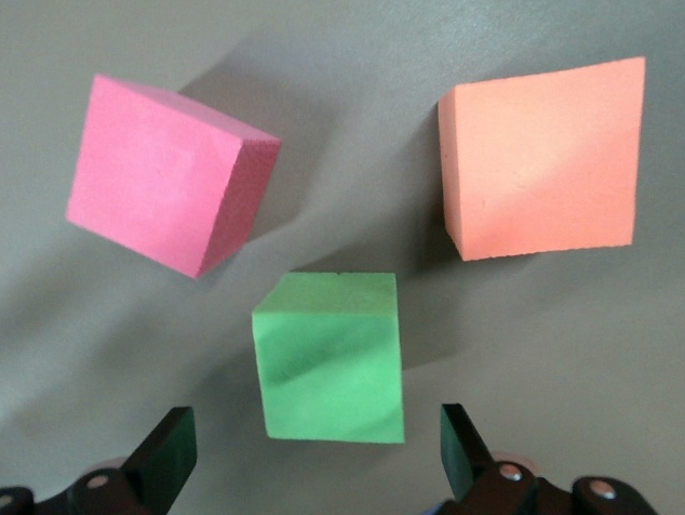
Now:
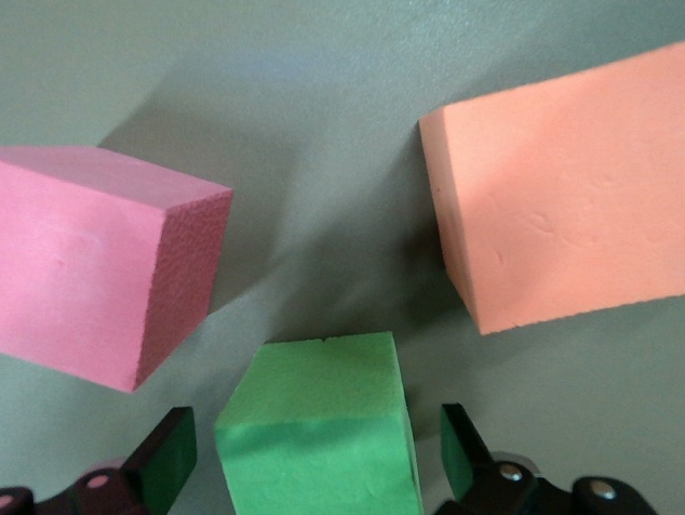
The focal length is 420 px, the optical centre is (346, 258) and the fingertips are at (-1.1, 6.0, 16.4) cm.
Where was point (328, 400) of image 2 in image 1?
[342, 305]
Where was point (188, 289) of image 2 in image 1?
[240, 212]
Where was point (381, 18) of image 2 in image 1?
[418, 16]
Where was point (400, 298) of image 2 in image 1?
[404, 246]
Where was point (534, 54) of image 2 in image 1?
[535, 59]
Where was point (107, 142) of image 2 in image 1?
[186, 89]
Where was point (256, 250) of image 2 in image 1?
[293, 193]
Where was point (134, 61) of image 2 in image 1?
[217, 26]
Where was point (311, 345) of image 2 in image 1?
[328, 276]
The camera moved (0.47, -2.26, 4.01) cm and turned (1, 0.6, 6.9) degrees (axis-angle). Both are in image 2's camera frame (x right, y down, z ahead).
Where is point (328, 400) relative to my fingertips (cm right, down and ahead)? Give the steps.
Same point in image 1: (342, 305)
Lens distortion: small
With the camera's turn undone = (342, 305) rotated by (-1, -0.6, -6.9) degrees = (344, 313)
Disparity in y = 313 - 400 = -87 px
Pixels from centre = 313 - 258 = 55 px
Depth = (focal length * move down - pixels from centre * move ahead) / disparity = (420 * (-2.26) - 55 * 4.01) / (-87) = (-949.2 - 220.55) / (-87) = -1169.75 / (-87) = 13.4 cm
Right of the camera = (x - centre x) * depth / focal length = (328 - 346) * 13.4 / 420 = -0.6 cm
Down from the camera = (y - centre y) * depth / focal length = (400 - 258) * 13.4 / 420 = 4.5 cm
Offset = (right, down, depth) - fingertips = (-0.6, 4.5, 13.4) - (-1.1, 6.0, 16.4) = (0.5, -1.5, -3.0) cm
If I closed now, would that point be between the fingertips? maybe
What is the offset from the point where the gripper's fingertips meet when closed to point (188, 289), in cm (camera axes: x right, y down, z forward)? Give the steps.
Same point in image 1: (240, 212)
Lens distortion: small
With the camera's turn undone = (240, 212) rotated by (-1, -0.6, -6.9) degrees = (231, 233)
Disparity in y = 233 - 289 = -56 px
Pixels from centre = 233 - 258 = -25 px
Depth = (focal length * move down - pixels from centre * move ahead) / disparity = (420 * (-2.26) - (-25) * 4.01) / (-56) = (-949.2 - (-100.25)) / (-56) = -848.95 / (-56) = 15.2 cm
Right of the camera = (x - centre x) * depth / focal length = (188 - 346) * 15.2 / 420 = -5.7 cm
Down from the camera = (y - centre y) * depth / focal length = (289 - 258) * 15.2 / 420 = 1.1 cm
Offset = (right, down, depth) - fingertips = (-5.7, 1.1, 15.2) - (-1.1, 6.0, 16.4) = (-4.6, -4.9, -1.2) cm
If I closed now, would that point be between the fingertips? no
